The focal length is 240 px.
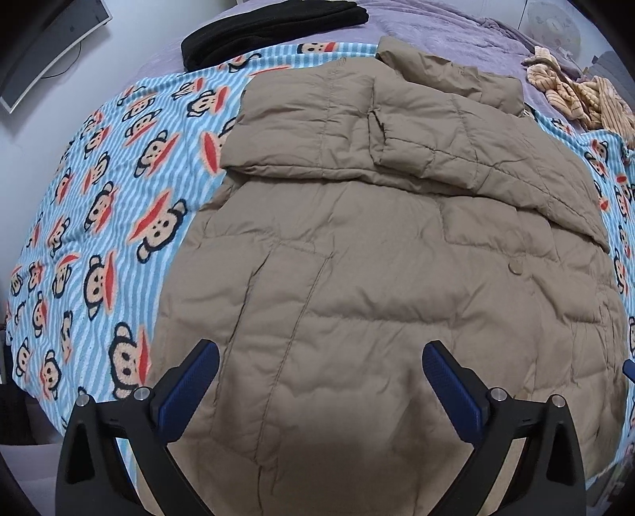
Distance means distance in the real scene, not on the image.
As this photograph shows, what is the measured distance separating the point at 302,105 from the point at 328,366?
0.226 meters

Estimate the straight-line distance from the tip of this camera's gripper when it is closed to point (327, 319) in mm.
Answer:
13

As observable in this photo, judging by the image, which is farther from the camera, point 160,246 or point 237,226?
point 160,246

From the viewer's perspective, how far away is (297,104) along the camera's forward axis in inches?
7.84

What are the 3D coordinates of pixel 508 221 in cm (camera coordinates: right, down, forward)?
(16.7, -4.4, 16.6)

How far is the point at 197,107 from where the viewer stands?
265 millimetres

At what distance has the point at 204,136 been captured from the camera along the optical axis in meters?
0.240

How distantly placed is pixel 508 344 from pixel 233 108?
14.89 inches

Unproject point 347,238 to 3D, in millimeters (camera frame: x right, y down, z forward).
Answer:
(19, -23, 167)

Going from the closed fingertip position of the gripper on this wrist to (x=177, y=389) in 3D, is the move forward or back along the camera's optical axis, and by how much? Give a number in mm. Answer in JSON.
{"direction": "back", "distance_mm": 63}

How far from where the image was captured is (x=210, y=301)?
0.149 meters

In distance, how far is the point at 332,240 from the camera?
0.167 metres

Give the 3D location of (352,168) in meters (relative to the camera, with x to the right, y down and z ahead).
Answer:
(0.027, -0.083, 0.184)

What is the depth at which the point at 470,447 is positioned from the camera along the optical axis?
0.103 metres

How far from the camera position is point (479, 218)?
0.170m

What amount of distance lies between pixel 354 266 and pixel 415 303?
44mm

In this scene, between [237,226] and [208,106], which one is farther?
[208,106]

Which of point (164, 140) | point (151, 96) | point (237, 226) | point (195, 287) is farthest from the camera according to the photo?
point (151, 96)

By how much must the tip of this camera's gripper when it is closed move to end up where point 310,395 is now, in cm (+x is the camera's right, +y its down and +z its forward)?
(-0.5, 3.6, -0.4)

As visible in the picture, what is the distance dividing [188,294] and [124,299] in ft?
0.391

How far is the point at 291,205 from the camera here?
0.592ft

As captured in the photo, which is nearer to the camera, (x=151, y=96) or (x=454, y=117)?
(x=454, y=117)

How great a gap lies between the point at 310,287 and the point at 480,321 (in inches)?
4.37

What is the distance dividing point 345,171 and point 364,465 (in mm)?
207

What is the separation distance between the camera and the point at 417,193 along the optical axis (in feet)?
0.624

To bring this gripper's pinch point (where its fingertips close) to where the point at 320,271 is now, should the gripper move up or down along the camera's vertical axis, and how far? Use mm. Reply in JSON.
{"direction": "up", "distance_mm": 35}

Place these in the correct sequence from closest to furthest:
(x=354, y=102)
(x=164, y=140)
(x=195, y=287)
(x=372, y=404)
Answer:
(x=372, y=404), (x=195, y=287), (x=354, y=102), (x=164, y=140)
